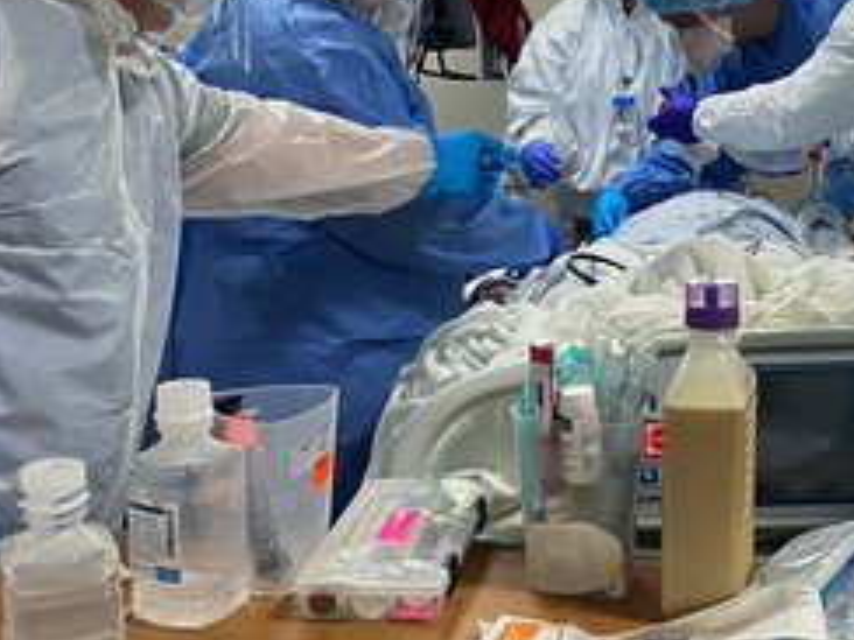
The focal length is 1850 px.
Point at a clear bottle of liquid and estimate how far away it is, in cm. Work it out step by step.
Pixel: (708, 459)
Edge pixels: (701, 606), (715, 281)
Apparent size = sqrt((715 - 701)^2 + (606 - 281)^2) = 325 px
Actual size: about 21.4 cm
Depth = focal length * actual size / apparent size = 1850 * 21.4 / 325 = 121.8 cm
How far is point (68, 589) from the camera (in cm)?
107.8
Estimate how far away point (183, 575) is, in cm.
122.9
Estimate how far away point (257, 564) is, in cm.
130.1
